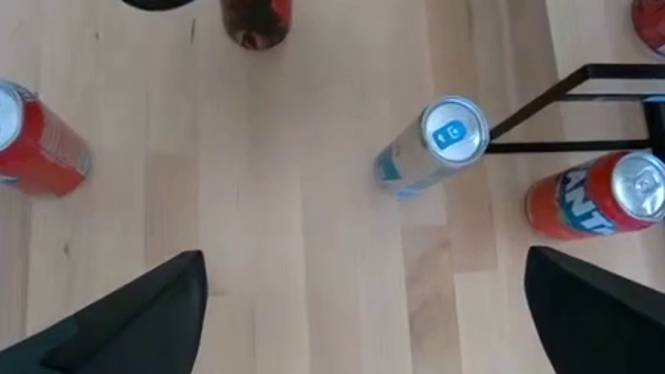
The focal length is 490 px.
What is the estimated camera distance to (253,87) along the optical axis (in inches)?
18.75

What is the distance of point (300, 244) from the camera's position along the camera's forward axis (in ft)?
1.49

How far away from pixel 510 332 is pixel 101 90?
0.44 meters

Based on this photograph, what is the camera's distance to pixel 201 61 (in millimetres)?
473

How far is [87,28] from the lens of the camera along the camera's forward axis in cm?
46.1

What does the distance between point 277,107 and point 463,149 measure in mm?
196

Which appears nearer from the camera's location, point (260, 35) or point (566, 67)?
point (566, 67)

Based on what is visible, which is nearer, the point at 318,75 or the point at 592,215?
the point at 592,215

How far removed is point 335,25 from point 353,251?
0.754 feet

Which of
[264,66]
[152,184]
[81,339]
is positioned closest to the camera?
[81,339]

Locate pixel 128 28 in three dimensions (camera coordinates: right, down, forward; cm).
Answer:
(-19.4, -15.1, 46.8)

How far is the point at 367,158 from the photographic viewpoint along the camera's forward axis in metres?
0.48

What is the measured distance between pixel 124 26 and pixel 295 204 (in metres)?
0.24

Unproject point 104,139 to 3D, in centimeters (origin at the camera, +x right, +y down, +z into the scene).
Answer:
(-20.6, -4.3, 44.2)

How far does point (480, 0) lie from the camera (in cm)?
54.1

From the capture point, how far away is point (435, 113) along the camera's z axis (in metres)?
0.36

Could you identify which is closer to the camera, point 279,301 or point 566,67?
point 566,67

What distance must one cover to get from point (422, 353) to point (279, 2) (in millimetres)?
334

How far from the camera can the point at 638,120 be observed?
542 mm

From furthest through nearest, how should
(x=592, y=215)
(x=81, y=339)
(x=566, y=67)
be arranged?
(x=592, y=215) > (x=566, y=67) > (x=81, y=339)

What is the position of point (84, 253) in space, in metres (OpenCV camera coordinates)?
(-0.213, 0.057, 0.419)

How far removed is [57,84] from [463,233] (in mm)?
404

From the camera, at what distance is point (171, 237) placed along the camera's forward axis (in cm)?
43.4
